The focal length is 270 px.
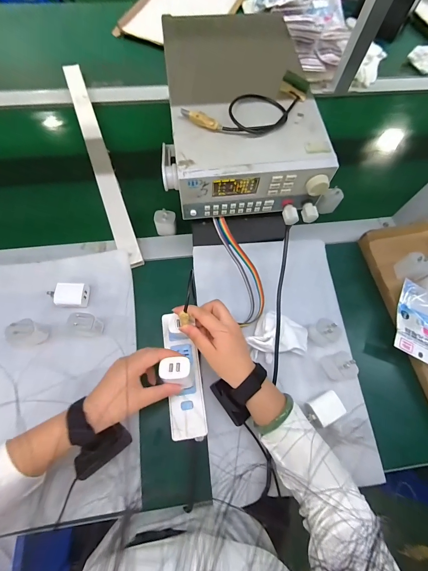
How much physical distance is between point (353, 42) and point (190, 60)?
508 mm

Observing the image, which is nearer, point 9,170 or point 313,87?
point 9,170

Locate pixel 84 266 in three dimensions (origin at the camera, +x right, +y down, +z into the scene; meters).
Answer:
(-0.235, -0.035, 0.485)

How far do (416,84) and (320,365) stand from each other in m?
0.817

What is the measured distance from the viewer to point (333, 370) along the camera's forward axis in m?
0.453

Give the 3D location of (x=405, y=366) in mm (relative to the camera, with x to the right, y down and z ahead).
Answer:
(334, 142, 466)

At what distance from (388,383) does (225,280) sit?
1.113ft

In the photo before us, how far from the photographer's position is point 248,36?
0.393m

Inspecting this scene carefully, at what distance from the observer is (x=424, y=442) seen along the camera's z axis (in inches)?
16.98

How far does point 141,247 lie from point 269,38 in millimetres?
390

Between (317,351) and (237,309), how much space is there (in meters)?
0.156

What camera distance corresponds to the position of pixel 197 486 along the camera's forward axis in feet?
1.246

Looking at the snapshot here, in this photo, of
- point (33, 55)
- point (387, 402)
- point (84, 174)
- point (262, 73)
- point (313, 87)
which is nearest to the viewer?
point (262, 73)

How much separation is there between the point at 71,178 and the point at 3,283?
0.323 meters

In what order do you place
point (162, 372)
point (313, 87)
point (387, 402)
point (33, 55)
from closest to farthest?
point (162, 372)
point (387, 402)
point (313, 87)
point (33, 55)

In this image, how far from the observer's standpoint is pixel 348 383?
1.463 feet

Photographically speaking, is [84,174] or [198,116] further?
[84,174]

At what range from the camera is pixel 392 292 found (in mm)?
495

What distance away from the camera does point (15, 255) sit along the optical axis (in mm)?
485

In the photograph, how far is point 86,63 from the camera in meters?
0.967

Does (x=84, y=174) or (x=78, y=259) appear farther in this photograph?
(x=84, y=174)

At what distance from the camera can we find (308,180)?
14.65 inches

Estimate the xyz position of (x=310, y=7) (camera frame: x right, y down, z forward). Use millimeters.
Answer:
(281, -809, 789)
